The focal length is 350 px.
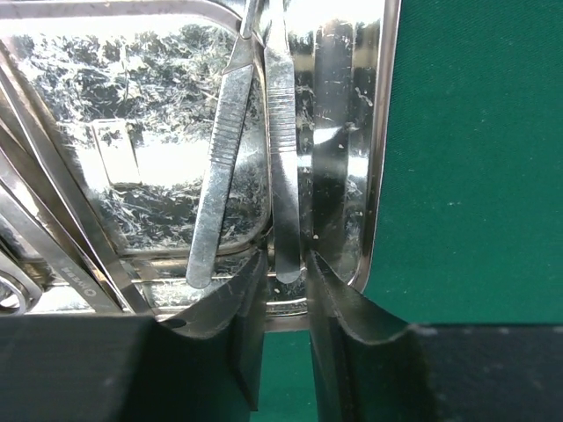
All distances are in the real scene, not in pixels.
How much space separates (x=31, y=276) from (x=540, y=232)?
0.220 meters

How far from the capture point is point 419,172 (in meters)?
0.133

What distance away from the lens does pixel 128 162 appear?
0.409 ft

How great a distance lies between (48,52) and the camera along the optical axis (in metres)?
0.106

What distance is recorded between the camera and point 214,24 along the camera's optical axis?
10.5cm

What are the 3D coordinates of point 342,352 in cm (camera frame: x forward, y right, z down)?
(6.0, 0.9, 2.4)

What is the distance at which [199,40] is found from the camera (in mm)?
107

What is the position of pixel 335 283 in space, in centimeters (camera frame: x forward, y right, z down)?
(10.2, 1.4, 2.0)

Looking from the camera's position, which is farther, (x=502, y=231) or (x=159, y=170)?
(x=502, y=231)

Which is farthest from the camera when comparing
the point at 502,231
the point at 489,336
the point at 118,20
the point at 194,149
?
the point at 502,231

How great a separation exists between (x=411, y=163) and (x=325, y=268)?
0.052 metres

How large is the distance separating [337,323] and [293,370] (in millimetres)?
127

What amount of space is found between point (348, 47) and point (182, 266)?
10.7 centimetres

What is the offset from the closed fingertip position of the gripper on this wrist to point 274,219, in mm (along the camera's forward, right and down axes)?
(-13, -4, -17)

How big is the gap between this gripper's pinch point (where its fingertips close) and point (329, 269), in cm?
3.6

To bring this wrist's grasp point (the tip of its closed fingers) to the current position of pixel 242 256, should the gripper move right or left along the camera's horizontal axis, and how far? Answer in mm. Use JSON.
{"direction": "left", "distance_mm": 18}

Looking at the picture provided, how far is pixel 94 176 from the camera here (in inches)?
4.98

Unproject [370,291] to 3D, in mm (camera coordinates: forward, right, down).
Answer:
(160, 38, 35)

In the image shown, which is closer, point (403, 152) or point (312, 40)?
point (312, 40)

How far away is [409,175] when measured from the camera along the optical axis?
133 millimetres

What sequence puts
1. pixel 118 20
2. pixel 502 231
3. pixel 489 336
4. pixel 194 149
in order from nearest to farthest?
pixel 489 336 < pixel 118 20 < pixel 194 149 < pixel 502 231

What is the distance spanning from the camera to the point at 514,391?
3.0 cm

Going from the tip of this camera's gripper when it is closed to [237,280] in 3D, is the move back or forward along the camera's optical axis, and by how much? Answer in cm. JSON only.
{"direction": "back", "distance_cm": 4.4}

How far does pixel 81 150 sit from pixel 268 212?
0.071 meters

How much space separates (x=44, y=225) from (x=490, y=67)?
0.555 ft

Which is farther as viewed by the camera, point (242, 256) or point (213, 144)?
point (242, 256)

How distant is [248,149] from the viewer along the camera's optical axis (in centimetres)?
12.5
